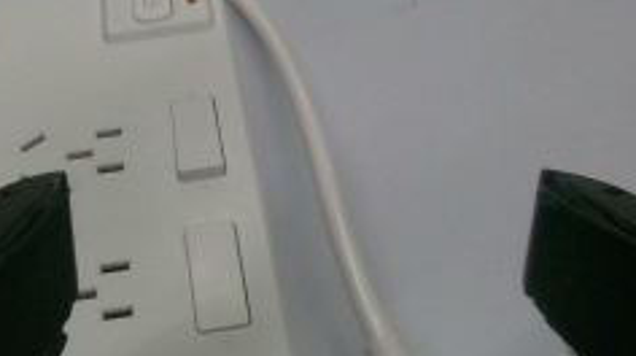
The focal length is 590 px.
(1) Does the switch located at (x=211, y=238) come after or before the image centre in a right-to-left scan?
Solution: after
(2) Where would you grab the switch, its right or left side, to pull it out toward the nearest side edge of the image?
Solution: left
